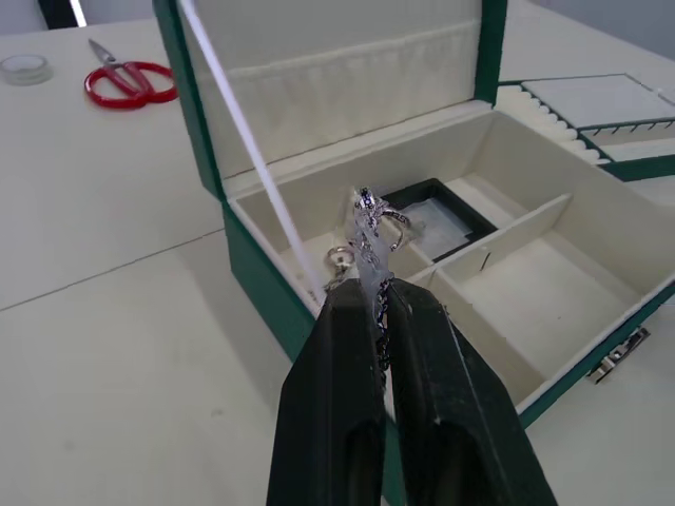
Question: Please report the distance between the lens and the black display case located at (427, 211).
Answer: approximately 29.4 cm

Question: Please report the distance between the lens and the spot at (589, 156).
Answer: approximately 35.1 cm

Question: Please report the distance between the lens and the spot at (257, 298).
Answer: approximately 22.9 cm

